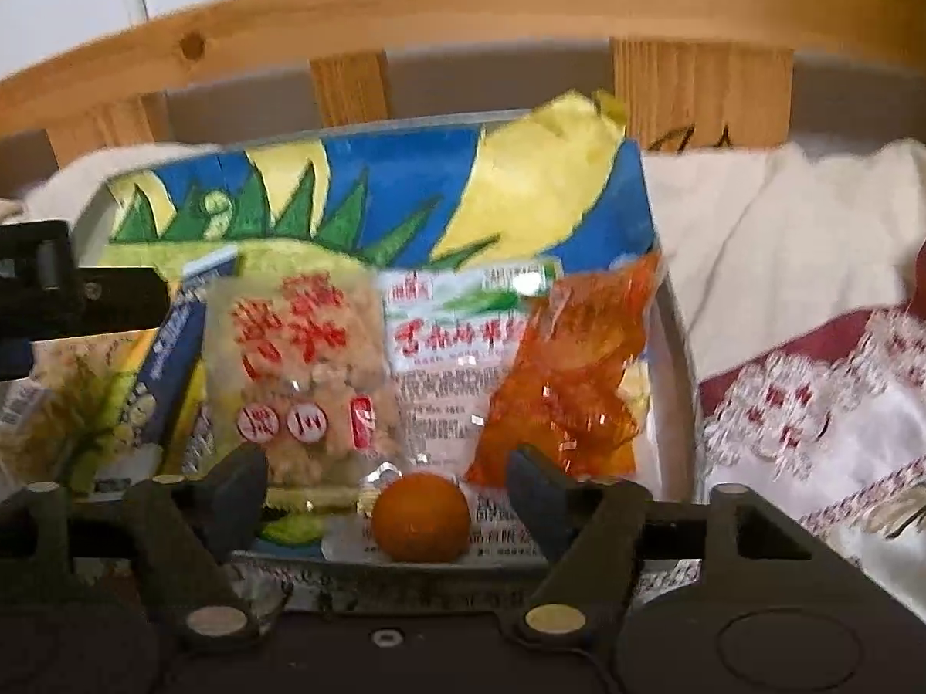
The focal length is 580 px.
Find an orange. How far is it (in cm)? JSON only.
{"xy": [422, 517], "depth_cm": 17.8}
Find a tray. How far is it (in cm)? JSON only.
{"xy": [673, 388], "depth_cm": 19.2}
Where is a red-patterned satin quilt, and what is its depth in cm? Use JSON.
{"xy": [845, 417], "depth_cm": 16.8}
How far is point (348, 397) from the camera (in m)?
0.22
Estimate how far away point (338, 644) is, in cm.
5.4
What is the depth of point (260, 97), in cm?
36.5
